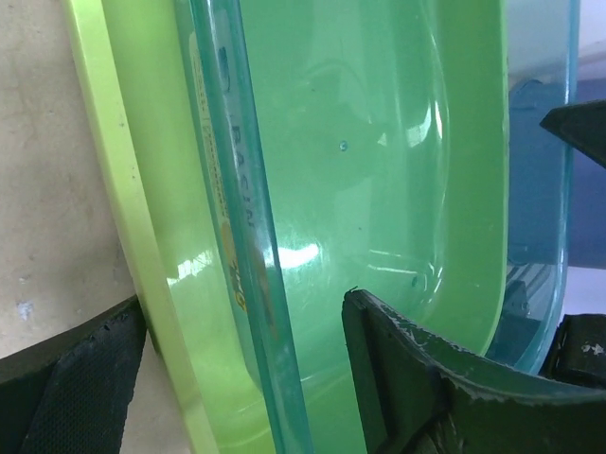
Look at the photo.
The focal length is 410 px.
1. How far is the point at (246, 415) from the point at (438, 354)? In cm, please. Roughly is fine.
Approximately 18 cm.
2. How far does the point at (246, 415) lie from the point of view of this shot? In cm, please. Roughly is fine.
Approximately 23 cm.
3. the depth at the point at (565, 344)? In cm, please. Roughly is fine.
Approximately 45 cm.
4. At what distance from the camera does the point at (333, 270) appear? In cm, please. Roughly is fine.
Approximately 27 cm.
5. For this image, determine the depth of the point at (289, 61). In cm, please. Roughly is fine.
Approximately 23 cm.
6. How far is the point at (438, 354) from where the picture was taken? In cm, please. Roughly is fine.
Approximately 9 cm.
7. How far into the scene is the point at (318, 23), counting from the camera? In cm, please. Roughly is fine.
Approximately 24 cm.
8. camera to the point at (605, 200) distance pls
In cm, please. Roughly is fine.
Approximately 42 cm.
